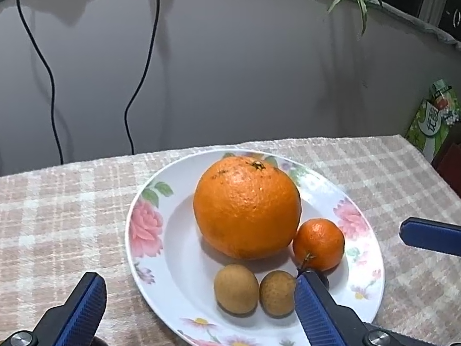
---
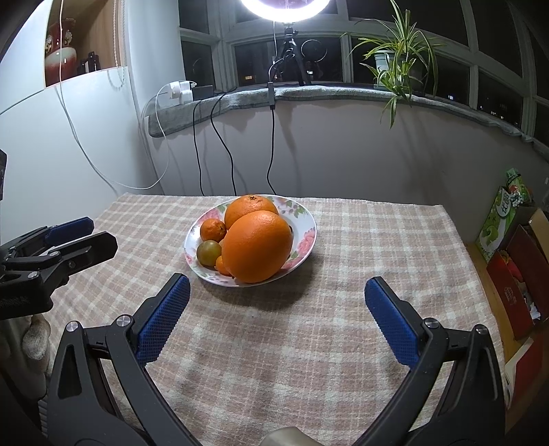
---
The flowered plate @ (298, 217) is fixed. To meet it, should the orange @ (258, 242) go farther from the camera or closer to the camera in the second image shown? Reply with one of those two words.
farther
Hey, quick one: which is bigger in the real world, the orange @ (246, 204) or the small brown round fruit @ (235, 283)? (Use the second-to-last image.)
the orange
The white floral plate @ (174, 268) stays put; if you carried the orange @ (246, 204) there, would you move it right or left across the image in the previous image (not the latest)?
left
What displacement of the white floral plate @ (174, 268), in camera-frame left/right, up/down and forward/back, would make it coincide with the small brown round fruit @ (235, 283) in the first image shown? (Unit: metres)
0.037 metres right, 0.005 metres down, 0.019 metres back
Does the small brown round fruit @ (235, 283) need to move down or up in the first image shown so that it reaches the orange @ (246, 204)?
up
